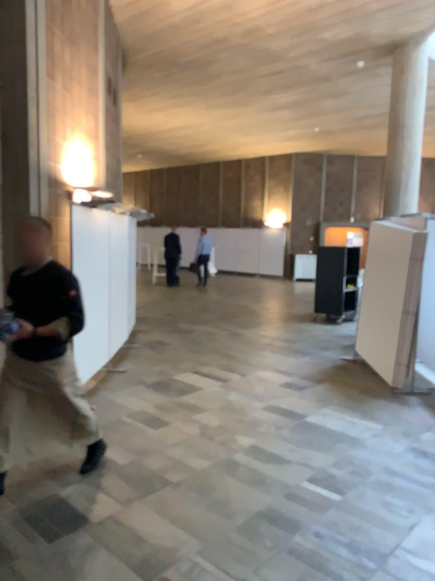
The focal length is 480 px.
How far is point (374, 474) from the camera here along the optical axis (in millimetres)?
3439

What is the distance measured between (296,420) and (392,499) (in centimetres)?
135

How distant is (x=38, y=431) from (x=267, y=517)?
154cm

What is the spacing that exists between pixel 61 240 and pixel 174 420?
82.3 inches

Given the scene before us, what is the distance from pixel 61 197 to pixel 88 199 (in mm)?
259

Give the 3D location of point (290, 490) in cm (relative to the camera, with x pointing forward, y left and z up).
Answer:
(321, -48, -135)

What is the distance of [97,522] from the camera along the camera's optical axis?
2809 millimetres

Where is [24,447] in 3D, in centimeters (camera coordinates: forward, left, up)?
(301, 122, -99)

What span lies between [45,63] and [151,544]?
12.9ft

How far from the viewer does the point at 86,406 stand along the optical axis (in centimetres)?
336

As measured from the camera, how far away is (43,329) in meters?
2.85

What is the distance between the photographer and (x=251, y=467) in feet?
11.5

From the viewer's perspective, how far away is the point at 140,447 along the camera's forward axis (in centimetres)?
377

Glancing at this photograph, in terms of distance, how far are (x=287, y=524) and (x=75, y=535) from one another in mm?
1226

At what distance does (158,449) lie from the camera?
374 centimetres

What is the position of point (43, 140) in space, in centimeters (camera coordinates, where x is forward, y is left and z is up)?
(433, 159, 134)

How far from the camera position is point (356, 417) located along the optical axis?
445 centimetres

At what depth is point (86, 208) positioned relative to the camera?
16.3 ft
